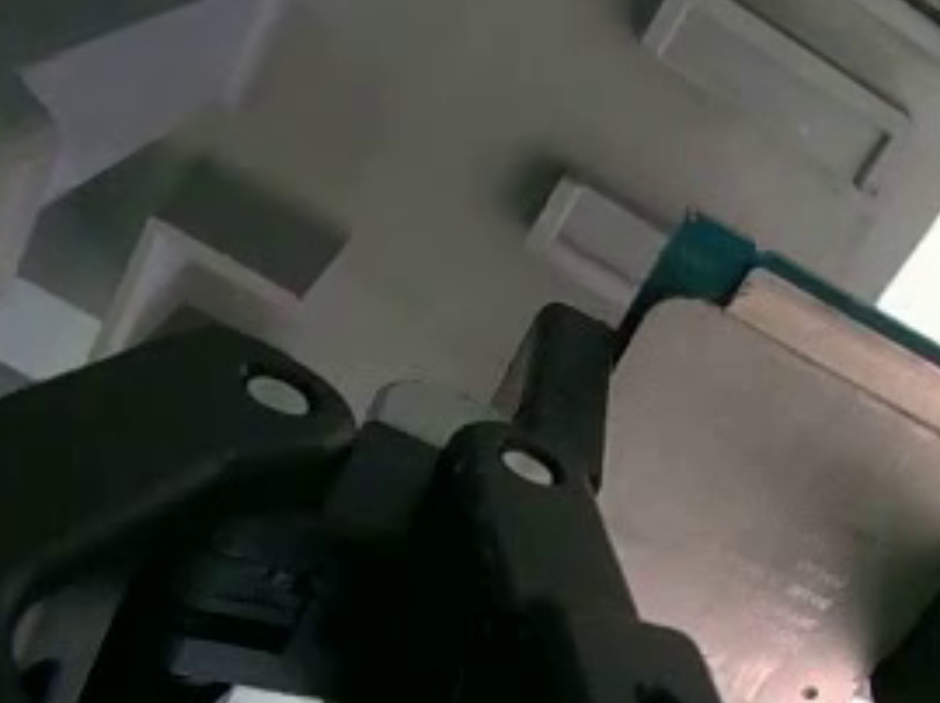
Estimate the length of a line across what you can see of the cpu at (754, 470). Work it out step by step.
True span ≈ 4.2 cm
Edge pixels: (612, 366), (927, 597)
Span in the image = √((927 - 612)² + (597 - 366)²) = 391 px
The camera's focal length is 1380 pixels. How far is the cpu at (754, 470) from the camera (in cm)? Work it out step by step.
Depth = focal length × true span / span in the image = 1380 × 4.2 / 391 = 14.8 cm
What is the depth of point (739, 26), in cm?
27.4
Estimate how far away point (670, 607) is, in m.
0.148
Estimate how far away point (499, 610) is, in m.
0.090
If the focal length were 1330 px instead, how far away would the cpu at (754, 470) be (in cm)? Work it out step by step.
Depth = focal length × true span / span in the image = 1330 × 4.2 / 391 = 14.3 cm
